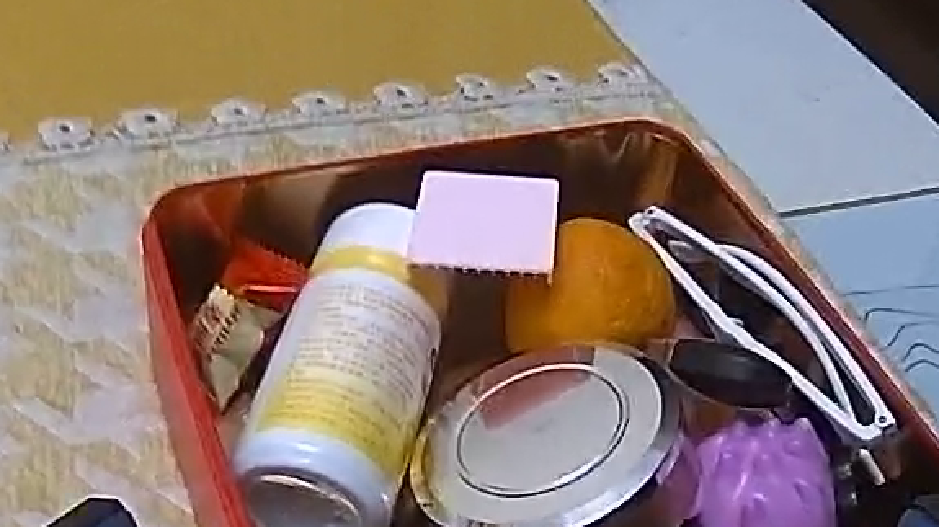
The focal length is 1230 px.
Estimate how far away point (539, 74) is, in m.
0.545
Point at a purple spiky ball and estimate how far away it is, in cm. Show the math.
Location: (763, 488)
Edges: (693, 513), (837, 493)
Size in pixels = √((837 − 693)² + (513 − 493)²) = 145 px
Physical size ≈ 3.9 cm
Depth = focal length × physical size / size in pixels = 1230 × 3.9 / 145 = 33.1 cm
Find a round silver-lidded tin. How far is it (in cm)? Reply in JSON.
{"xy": [554, 464], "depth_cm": 31.4}
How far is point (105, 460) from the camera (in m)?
0.349
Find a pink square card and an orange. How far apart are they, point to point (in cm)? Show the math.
Pink square card: pixel (485, 222), depth ≈ 35.9 cm
Orange: pixel (595, 287), depth ≈ 35.8 cm
Gap in the image plane ≈ 3.7 cm
Depth gap = 35.9 − 35.8 = 0.1 cm
Total distance = √(gap in the image plane² + depth gap²) = √(3.7² + 0.1²) = 3.7 cm
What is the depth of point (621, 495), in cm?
29.9
